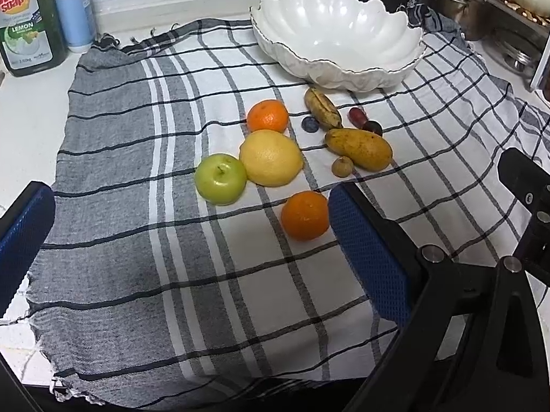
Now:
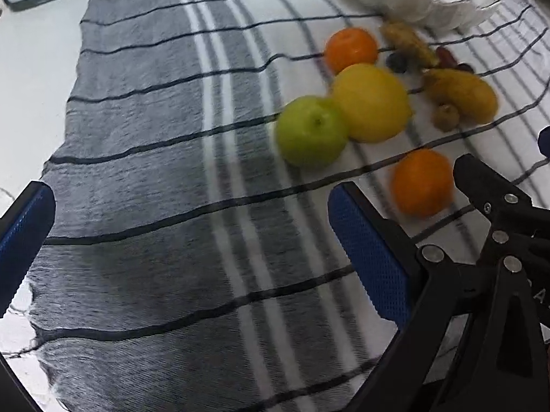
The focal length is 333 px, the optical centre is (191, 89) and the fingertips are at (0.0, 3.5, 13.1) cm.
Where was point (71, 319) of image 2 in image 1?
[54, 296]
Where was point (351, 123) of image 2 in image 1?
[251, 173]
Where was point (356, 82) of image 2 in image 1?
[256, 144]
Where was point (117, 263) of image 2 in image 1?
[87, 260]
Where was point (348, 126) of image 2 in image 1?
[247, 175]
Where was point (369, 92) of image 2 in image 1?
[265, 151]
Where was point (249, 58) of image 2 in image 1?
[191, 124]
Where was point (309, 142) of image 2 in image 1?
[213, 186]
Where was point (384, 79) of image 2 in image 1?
[279, 141]
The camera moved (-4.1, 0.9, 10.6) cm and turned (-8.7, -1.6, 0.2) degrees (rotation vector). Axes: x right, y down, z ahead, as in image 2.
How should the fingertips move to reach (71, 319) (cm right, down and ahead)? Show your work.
Match in image 1: (54, 296)
Lens distortion: too large to triangulate
Depth by eye: about 14.7 cm
Right of the camera: about -6.8 cm
Down from the camera: about 13.1 cm
From the fingertips = (right, down, depth) - fingertips = (-6.8, 13.1, 14.7) - (0.0, 3.5, 13.1) = (-6.8, 9.6, 1.6) cm
Is that point where the fingertips would close? no
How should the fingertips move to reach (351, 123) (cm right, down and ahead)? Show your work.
Match in image 1: (251, 173)
Lens distortion: too large to triangulate
Depth by eye: about 20.2 cm
Right of the camera: about 10.6 cm
Down from the camera: about 2.2 cm
From the fingertips = (right, down, depth) - fingertips = (10.6, 2.2, 20.2) - (0.0, 3.5, 13.1) = (10.6, -1.3, 7.1) cm
Is that point where the fingertips would close? no
